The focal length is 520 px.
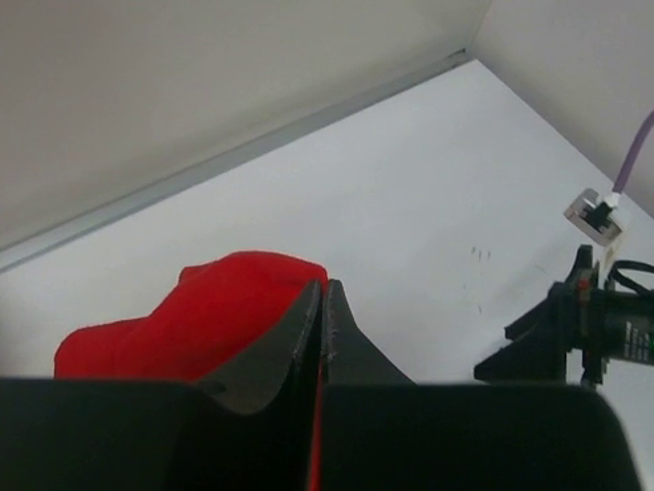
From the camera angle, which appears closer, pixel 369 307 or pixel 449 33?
pixel 369 307

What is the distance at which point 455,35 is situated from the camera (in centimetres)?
89.0

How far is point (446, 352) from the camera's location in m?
0.637

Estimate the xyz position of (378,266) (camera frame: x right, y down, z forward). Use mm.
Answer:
(68, 27, 685)

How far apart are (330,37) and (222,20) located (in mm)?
181

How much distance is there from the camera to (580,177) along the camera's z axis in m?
0.815

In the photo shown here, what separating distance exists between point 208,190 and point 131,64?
8.38 inches

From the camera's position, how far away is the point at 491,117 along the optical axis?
0.857 meters

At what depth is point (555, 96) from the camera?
2.828 feet

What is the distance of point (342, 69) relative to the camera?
30.20 inches

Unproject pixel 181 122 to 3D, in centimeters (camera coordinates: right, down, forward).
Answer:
(-18.2, -15.3, 65.0)

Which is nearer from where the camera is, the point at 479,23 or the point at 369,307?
the point at 369,307

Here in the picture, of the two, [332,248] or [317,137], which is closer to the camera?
[332,248]

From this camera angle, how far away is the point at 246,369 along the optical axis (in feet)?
0.279

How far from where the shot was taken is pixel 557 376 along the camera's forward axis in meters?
0.402

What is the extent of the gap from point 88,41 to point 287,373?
1.649 ft

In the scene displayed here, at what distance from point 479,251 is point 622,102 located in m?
0.335

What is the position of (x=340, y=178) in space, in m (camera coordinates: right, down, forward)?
(0.020, -0.097, 0.750)

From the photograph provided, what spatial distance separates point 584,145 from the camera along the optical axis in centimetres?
84.3

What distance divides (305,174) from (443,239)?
215 mm

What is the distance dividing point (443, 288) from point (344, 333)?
23.63 inches

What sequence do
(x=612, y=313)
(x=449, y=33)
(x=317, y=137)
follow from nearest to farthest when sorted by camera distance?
1. (x=612, y=313)
2. (x=317, y=137)
3. (x=449, y=33)

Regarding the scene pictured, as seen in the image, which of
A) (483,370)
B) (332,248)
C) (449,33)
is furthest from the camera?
(449,33)
